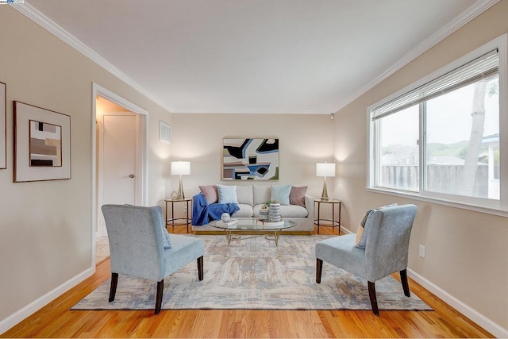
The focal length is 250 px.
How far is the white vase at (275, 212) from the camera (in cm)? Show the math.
Endpoints: (274, 202), (274, 222)
True size: about 28.3 cm
Size in pixels = 222 - 202 = 20 px
Depth = focal length * true size / size in pixels = 250 * 28.3 / 20 = 353.8 cm
